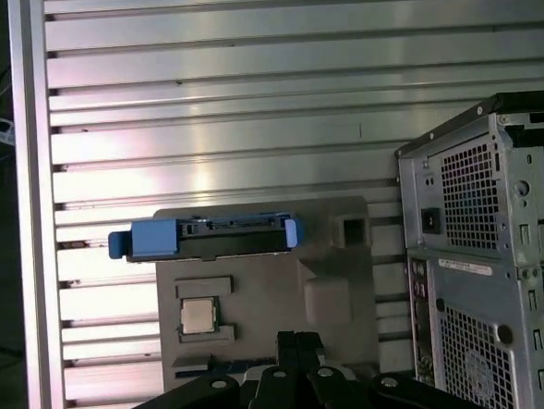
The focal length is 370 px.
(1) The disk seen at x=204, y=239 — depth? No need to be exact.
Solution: About 22 cm from the camera.
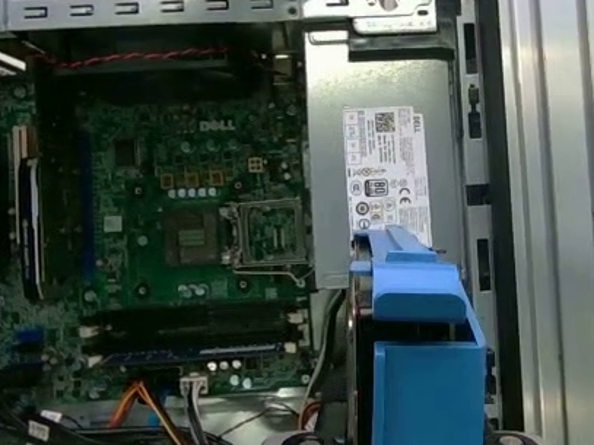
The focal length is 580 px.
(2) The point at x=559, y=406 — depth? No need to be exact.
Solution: About 46 cm from the camera.
